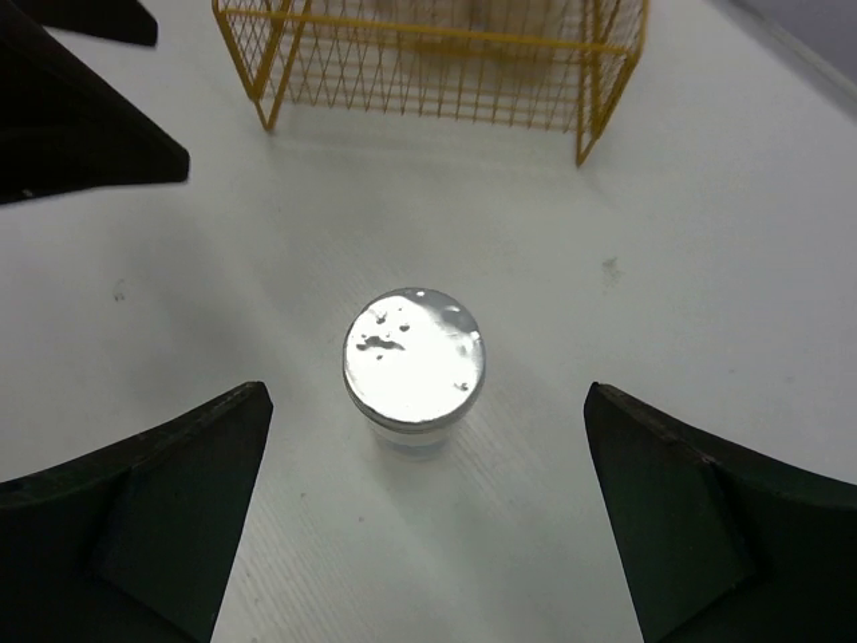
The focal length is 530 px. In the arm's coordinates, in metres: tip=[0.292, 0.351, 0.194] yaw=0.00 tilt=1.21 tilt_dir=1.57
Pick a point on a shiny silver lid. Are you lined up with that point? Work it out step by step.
Shiny silver lid: pixel (415, 351)
Where the gripper would land if it went straight down: (423, 422)
Gap right in the picture ~ -0.003 m
Gap up in the picture ~ 0.028 m
Picture right, in the arm's axes = (cos(yaw), sin(yaw)) = (cos(0.00), sin(0.00)) = (1.000, 0.000)
Picture up, in the arm's axes = (-sin(yaw), cos(yaw)) = (0.000, 1.000)
Move = gap right * picture right + gap up * picture up = -0.003 * (1.000, 0.000) + 0.028 * (0.000, 1.000) = (-0.003, 0.028) m
New position = tip + move = (0.292, 0.351) + (-0.003, 0.028) = (0.289, 0.379) m
Length of the move = sqrt((-0.003)**2 + 0.028**2) = 0.028 m
Lined up (within 0.02 m)? 0.028 >= 0.02, so no
